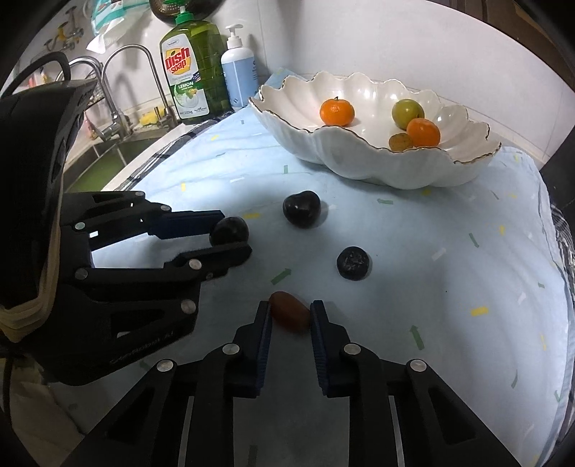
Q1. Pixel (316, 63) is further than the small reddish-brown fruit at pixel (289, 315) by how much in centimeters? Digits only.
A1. 17.7

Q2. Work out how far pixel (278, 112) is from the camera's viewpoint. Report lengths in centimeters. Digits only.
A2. 23.9

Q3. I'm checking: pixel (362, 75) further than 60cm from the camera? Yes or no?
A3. no

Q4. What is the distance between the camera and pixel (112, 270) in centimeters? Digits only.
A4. 7.7

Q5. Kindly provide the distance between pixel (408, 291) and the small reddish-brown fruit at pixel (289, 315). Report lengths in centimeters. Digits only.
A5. 7.9

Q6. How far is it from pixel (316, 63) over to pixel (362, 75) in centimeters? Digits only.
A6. 8.9

